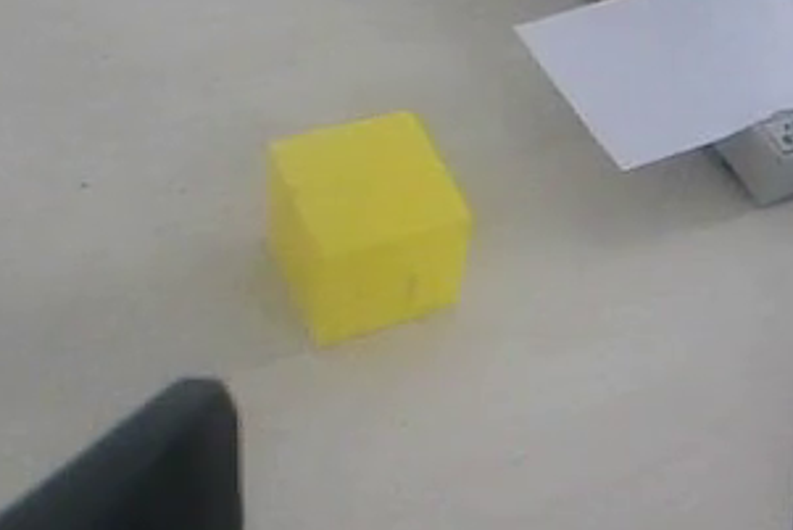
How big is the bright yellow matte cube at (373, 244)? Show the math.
Actual span ≈ 8.1 cm
Edge pixels: (340, 128), (397, 323)
Span in pixels = √((397 − 340)² + (323 − 128)²) = 203 px
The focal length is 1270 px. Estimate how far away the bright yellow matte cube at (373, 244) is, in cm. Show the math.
Depth = focal length × actual span ÷ span in pixels = 1270 × 8.1 ÷ 203 = 50.7 cm
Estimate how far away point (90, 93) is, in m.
0.58
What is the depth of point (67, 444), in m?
0.46
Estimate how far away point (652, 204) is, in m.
0.58
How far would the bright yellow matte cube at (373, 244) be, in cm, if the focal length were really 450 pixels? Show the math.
Depth = focal length × actual span ÷ span in pixels = 450 × 8.1 ÷ 203 = 18.0 cm
